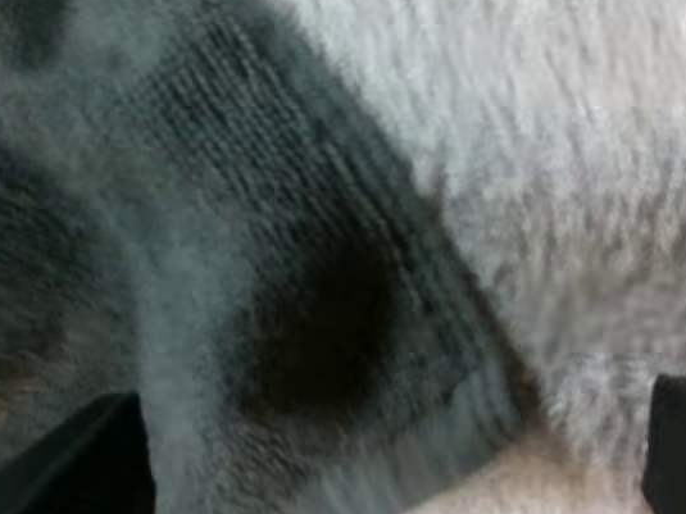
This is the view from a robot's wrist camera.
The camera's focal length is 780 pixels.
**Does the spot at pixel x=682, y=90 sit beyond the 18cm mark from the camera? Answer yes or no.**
No

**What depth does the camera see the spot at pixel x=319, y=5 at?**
Roughly 12.4cm from the viewpoint.

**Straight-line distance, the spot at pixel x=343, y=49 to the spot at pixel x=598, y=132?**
approx 4.1cm

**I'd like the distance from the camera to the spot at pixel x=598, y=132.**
Depth: 10.7cm.

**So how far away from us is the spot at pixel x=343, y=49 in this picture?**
About 12.2cm from the camera.

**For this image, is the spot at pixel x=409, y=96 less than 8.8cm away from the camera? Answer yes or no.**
No

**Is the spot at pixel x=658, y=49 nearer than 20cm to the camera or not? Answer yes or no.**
Yes

